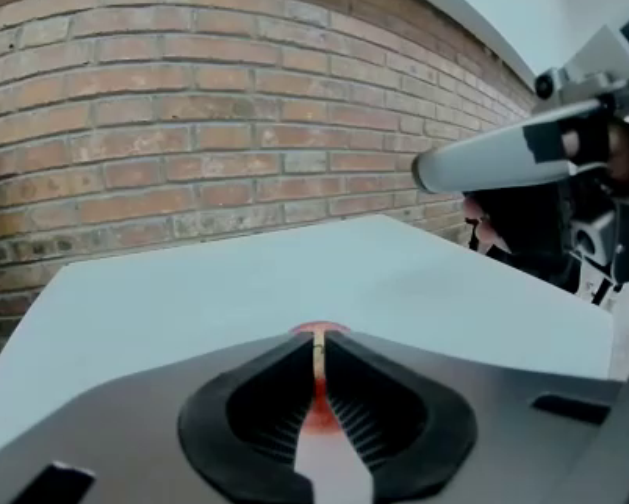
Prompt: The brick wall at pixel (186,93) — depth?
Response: I'd estimate 343 millimeters.

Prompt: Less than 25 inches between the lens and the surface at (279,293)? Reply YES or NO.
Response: YES.

